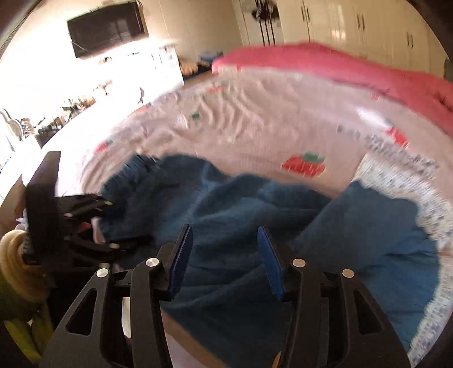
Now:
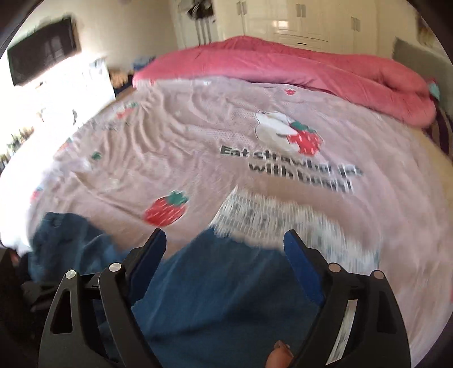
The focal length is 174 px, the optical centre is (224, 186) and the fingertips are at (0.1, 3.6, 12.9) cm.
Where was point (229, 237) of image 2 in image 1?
[375, 189]
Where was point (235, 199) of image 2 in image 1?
[369, 164]
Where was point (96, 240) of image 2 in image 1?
[238, 179]
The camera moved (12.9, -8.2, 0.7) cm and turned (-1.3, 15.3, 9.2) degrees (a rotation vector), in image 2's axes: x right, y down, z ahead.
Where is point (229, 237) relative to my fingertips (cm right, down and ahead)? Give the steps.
In image 1: (375, 189)
Lens distortion: too large to triangulate
Depth ≈ 19.2 cm
Right of the camera ≈ 0.6 cm
Down from the camera ≈ 5.8 cm
From the fingertips = (right, down, depth) − fingertips = (0.6, 5.8, 19.2) − (0.1, 3.6, 12.9) = (0.5, 2.2, 6.3) cm
Would closing now pinch that exact spot? no
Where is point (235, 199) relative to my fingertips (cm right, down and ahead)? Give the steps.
In image 1: (369, 164)
Lens distortion: too large to triangulate
Depth ≈ 23.7 cm
Right of the camera = (x − centre x) × depth / focal length = (235 − 224) × 23.7 / 174 = 1.5 cm
Down from the camera = (y − centre y) × depth / focal length = (199 − 186) × 23.7 / 174 = 1.8 cm
From the fingertips = (right, down, depth) − fingertips = (1.5, 1.8, 23.7) − (0.1, 3.6, 12.9) = (1.4, -1.8, 10.8) cm
Would closing now pinch that exact spot? no
